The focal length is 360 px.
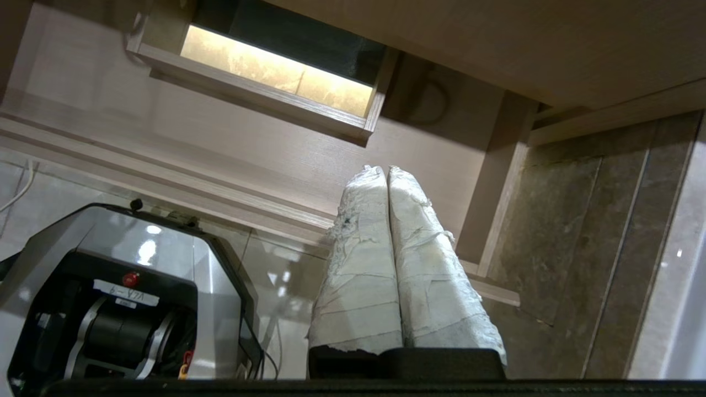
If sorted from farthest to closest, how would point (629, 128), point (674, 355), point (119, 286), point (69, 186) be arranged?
1. point (69, 186)
2. point (119, 286)
3. point (629, 128)
4. point (674, 355)

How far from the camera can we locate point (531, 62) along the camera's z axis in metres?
0.44

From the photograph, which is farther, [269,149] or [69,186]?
[69,186]

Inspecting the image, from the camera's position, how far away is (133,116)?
26.39 inches

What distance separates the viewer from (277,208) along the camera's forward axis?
1.915 feet

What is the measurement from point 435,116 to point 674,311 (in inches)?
18.99

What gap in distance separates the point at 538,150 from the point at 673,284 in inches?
15.65

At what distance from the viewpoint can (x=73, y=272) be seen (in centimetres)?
69.2

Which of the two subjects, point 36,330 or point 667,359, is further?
point 36,330

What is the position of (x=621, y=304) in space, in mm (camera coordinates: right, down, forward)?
(353, 142, 459)

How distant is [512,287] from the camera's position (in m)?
0.71

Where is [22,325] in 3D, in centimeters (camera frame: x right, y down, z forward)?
(-64.7, 25.2, 67.9)

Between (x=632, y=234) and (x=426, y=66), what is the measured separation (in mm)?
460

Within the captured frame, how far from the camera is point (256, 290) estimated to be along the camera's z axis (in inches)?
37.57

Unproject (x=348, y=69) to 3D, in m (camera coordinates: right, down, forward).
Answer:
(-0.012, -0.264, 0.730)

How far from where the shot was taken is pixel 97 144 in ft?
2.17

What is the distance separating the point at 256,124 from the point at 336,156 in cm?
16.7

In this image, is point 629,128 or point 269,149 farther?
point 269,149

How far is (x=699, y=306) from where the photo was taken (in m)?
0.42

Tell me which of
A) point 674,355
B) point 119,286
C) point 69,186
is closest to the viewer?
point 674,355

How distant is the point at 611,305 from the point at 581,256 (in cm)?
9.4

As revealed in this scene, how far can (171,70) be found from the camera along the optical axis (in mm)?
597

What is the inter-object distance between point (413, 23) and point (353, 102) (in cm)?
30.3
